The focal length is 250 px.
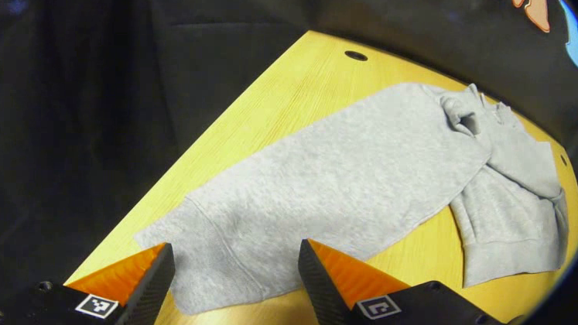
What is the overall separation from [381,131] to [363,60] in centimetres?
24.7

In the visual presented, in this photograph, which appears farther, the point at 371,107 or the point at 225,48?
the point at 225,48

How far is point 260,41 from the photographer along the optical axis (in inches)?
21.18

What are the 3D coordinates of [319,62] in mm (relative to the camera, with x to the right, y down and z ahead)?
(58, -192, 392)

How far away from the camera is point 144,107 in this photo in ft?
1.878

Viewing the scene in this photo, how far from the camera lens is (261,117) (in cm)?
26.7

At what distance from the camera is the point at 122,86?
46.2 cm

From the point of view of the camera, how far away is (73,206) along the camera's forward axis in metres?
0.391

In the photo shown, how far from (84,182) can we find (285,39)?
2.045 ft

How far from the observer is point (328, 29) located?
1.702 feet

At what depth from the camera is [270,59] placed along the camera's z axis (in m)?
0.575

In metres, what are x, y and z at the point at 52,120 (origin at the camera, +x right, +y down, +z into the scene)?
(-0.425, -0.080, 0.289)

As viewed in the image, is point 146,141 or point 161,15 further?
point 146,141

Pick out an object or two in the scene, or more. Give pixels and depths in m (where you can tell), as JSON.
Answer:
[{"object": "stand-up collar", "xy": [467, 112]}, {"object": "pale grey fleece sweatshirt", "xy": [347, 186], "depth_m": 0.213}, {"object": "yellow wooden table", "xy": [285, 85], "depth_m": 0.321}]

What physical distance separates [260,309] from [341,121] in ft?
0.750

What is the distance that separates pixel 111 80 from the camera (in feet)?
1.384

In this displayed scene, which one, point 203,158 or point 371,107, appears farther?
point 371,107

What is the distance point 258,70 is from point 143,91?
31.5 centimetres
